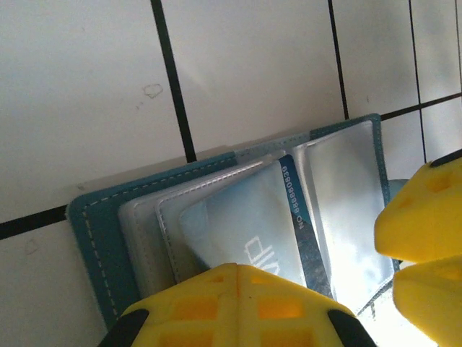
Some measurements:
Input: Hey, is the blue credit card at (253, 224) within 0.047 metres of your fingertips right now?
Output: yes
